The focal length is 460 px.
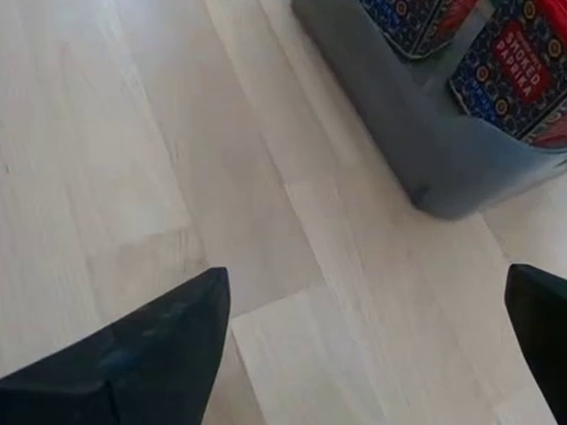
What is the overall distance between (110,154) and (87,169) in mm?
12

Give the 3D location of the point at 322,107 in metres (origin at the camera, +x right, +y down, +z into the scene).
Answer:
(0.022, -0.058, 0.251)

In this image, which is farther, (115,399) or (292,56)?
(292,56)

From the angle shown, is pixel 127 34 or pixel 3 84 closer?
pixel 3 84

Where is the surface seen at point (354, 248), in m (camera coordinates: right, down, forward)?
(0.034, 0.018, 0.219)

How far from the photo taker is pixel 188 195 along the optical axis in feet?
0.722

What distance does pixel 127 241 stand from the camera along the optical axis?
207 millimetres

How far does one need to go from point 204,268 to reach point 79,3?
0.168m

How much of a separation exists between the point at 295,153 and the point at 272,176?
1.8cm

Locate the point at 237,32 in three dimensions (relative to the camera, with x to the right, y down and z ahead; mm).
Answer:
(-26, -103, 266)

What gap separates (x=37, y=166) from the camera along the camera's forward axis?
0.217 m

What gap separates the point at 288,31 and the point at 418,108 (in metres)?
0.115

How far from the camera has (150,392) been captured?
0.071 metres

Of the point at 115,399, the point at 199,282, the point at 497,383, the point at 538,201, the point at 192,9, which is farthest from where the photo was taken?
the point at 192,9

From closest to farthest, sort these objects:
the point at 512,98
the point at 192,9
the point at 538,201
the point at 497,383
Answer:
1. the point at 497,383
2. the point at 512,98
3. the point at 538,201
4. the point at 192,9

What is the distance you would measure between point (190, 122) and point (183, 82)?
2.6 cm

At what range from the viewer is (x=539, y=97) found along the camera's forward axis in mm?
208

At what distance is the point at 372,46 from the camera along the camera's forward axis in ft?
0.681

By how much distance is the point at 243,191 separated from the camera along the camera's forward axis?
22.4 cm

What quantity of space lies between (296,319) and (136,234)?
0.081 meters

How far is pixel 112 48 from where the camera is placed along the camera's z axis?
0.820 ft

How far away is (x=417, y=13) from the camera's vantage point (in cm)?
24.5
